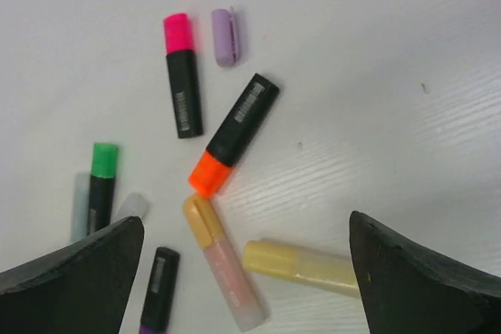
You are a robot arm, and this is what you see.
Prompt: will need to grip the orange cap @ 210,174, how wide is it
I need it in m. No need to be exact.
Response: 0.03 metres

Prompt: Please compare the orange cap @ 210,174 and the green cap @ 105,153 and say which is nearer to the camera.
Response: the orange cap

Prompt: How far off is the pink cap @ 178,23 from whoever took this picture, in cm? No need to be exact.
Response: 30 centimetres

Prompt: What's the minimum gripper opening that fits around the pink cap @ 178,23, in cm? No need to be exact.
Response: 2 centimetres

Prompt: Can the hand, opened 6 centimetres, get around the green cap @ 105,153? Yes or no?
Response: yes

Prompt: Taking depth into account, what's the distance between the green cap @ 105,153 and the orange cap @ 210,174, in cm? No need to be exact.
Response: 13 centimetres

